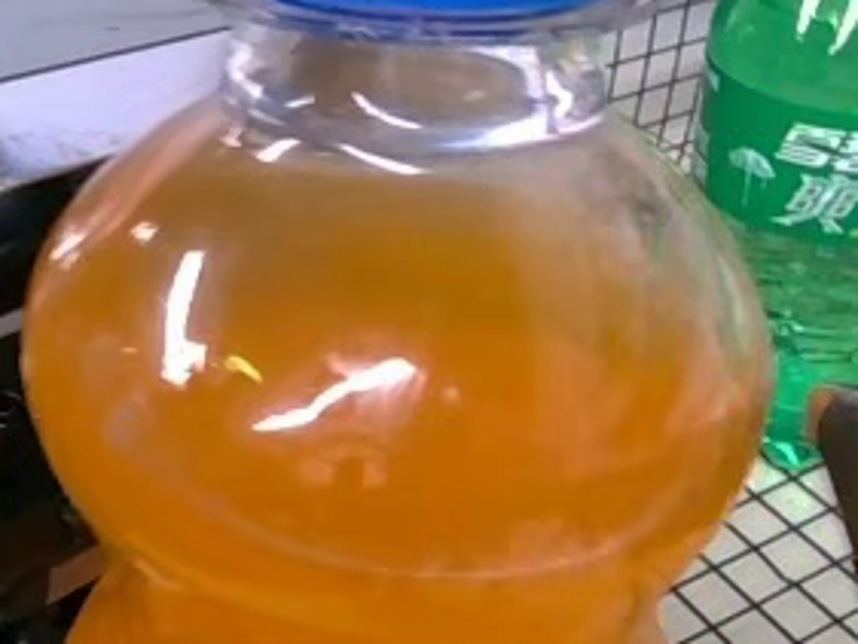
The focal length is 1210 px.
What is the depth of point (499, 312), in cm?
7.7
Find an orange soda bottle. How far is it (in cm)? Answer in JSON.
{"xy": [398, 355], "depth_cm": 7.7}
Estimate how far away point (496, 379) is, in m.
0.08
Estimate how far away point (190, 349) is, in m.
0.08
